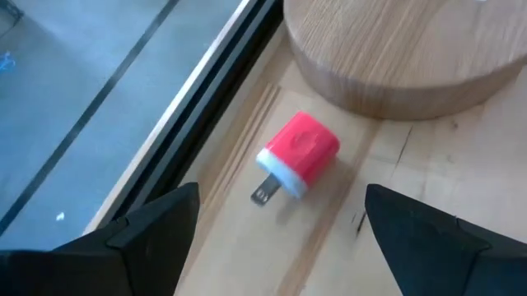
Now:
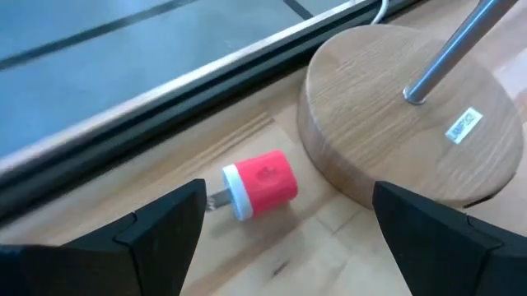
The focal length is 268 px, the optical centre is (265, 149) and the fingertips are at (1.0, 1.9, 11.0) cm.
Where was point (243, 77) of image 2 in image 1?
[231, 62]
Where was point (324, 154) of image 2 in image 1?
[346, 90]
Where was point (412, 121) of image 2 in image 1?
[421, 4]
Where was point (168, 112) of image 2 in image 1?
[183, 130]
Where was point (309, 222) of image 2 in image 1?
[366, 164]
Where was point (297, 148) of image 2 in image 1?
[316, 100]
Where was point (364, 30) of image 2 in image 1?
out of view
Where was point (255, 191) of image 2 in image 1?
[298, 163]
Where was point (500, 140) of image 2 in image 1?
out of view
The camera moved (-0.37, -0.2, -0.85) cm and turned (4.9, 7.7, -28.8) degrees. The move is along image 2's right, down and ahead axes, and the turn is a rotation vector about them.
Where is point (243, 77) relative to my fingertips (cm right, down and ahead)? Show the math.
Match in image 1: (231, 62)
Lens distortion: small
With the camera's turn undone = (231, 62) rotated by (-4.9, -7.7, 28.8) degrees = (237, 70)
Disparity in y = 70 - 77 = -7 px, too small to triangulate
Depth by eye ≈ 18.4 cm
Right of the camera = (x - centre x) × depth / focal length = (243 - 265) × 18.4 / 268 = -1.5 cm
Down from the camera = (y - centre y) × depth / focal length = (77 - 149) × 18.4 / 268 = -4.9 cm
Offset = (right, down, depth) - fingertips = (-1.5, -4.9, 18.4) - (1.0, 1.9, 11.0) = (-2.5, -6.8, 7.4) cm
Between the fingers? no
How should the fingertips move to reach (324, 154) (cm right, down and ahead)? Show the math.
Match in image 1: (346, 90)
Lens distortion: small
With the camera's turn undone = (346, 90) rotated by (-4.9, -7.7, 28.8) degrees = (321, 150)
Disparity in y = 150 - 154 = -4 px, too small to triangulate
Depth by eye ≈ 15.9 cm
Right of the camera = (x - centre x) × depth / focal length = (324 - 265) × 15.9 / 268 = 3.5 cm
Down from the camera = (y - centre y) × depth / focal length = (154 - 149) × 15.9 / 268 = 0.3 cm
Offset = (right, down, depth) - fingertips = (3.5, 0.3, 15.9) - (1.0, 1.9, 11.0) = (2.5, -1.6, 4.9) cm
Between the fingers? no
